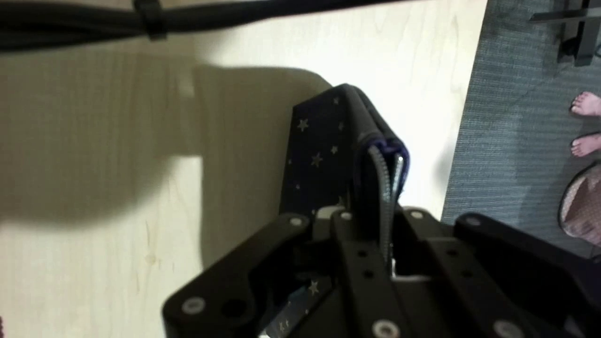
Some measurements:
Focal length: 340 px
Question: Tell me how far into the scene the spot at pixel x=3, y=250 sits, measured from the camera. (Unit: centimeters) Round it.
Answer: The z-distance from the camera to the spot at pixel x=3, y=250 is 21 centimeters.

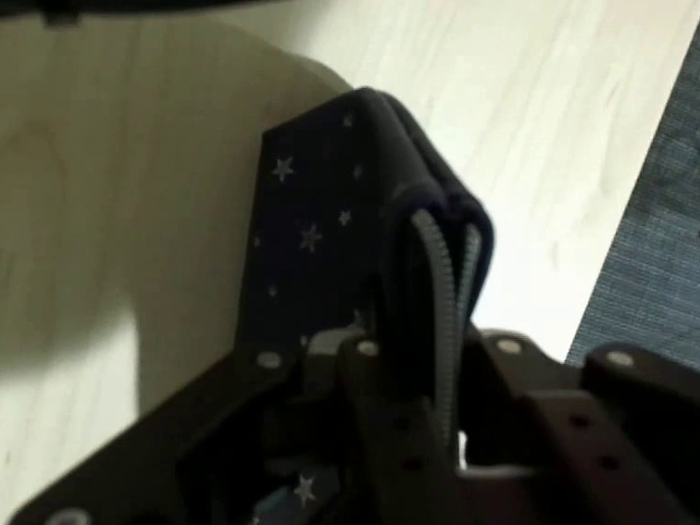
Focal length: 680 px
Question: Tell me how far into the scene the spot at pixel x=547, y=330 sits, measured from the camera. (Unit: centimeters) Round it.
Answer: The z-distance from the camera to the spot at pixel x=547, y=330 is 30 centimeters.

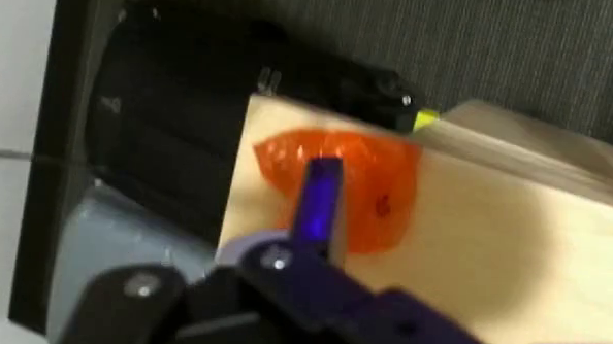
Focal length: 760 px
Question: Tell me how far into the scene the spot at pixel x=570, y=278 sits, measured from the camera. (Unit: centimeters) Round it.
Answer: The z-distance from the camera to the spot at pixel x=570, y=278 is 57 centimeters.

